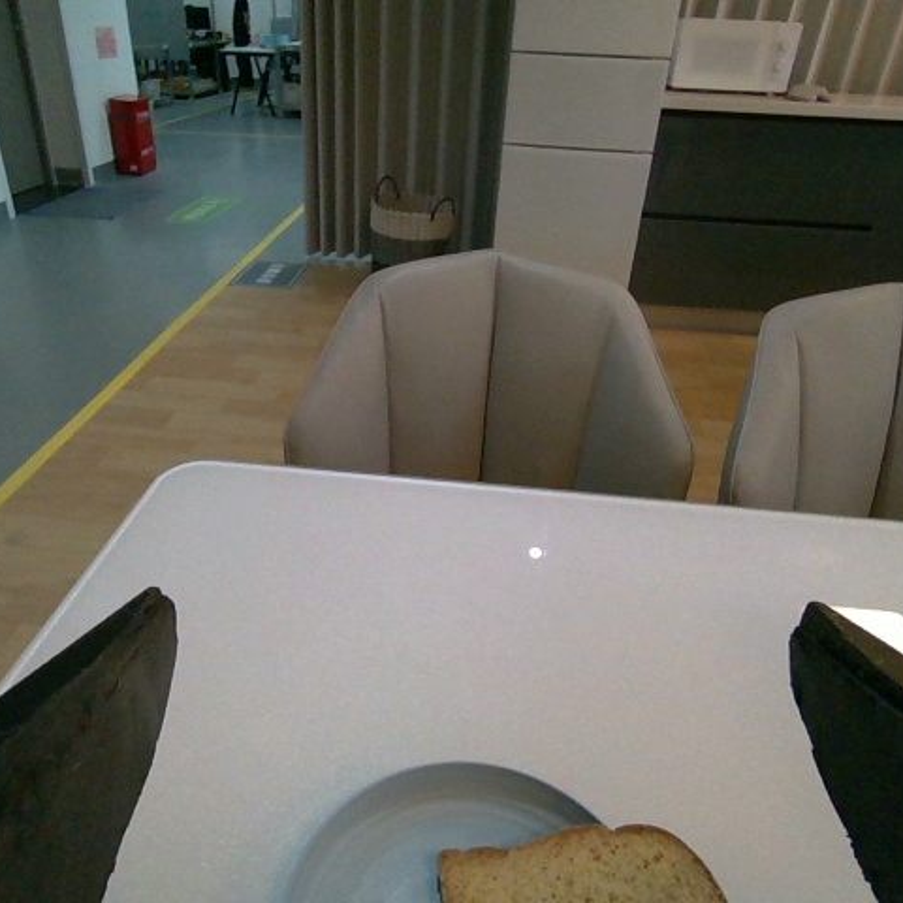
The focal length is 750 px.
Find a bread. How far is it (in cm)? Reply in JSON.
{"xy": [582, 868], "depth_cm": 39.7}
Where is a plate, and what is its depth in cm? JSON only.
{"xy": [373, 845], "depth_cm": 44.1}
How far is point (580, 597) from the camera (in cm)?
66.2
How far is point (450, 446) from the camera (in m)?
0.96
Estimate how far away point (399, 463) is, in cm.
95.6
